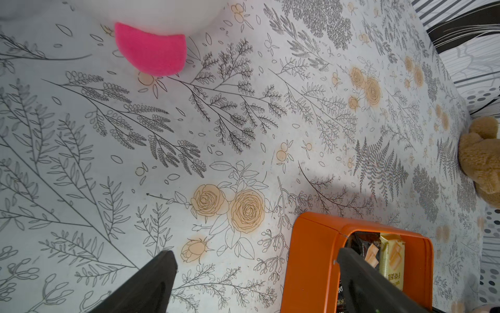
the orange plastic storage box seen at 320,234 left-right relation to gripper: right
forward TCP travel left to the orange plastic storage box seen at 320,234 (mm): 56
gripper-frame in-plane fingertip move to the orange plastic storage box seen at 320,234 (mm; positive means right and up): [65, -49]
